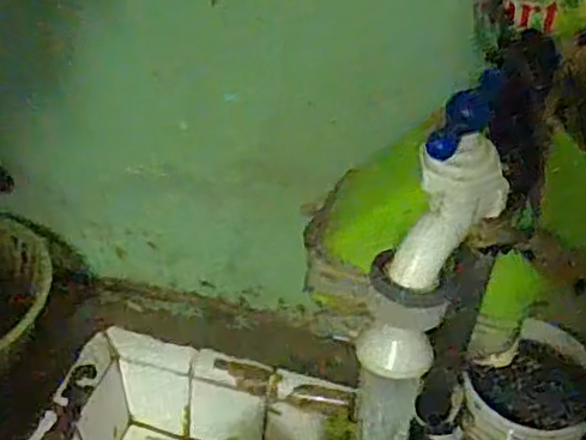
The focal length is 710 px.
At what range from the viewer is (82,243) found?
72.5 cm

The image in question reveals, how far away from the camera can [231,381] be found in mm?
696

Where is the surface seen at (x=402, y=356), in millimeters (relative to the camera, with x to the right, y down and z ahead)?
(52, 65, 339)

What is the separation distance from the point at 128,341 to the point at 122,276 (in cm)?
7.0

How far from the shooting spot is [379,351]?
0.34 m

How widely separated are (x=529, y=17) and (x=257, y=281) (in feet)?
1.37

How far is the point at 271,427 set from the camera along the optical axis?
0.71 meters

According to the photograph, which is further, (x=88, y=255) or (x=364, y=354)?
(x=88, y=255)

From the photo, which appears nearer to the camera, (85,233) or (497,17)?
(497,17)

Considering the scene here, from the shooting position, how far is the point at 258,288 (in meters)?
0.72

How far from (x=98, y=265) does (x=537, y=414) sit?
44.8 centimetres

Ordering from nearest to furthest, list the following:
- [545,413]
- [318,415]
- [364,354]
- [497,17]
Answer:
[364,354] < [497,17] < [545,413] < [318,415]

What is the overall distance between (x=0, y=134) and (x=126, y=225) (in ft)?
0.49

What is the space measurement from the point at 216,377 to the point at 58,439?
158mm

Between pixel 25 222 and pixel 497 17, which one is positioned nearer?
pixel 497 17

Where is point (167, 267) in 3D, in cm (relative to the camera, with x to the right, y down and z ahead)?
(-13.2, 5.1, 73.8)

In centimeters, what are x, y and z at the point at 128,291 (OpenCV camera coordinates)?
(-17.5, 7.7, 74.6)

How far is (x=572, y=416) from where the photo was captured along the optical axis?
58.5 centimetres

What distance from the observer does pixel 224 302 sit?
739 millimetres

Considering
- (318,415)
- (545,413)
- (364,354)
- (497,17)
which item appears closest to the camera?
(364,354)

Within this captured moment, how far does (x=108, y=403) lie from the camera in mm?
735

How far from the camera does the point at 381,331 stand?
339 mm

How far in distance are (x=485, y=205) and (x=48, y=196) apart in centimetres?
49.4
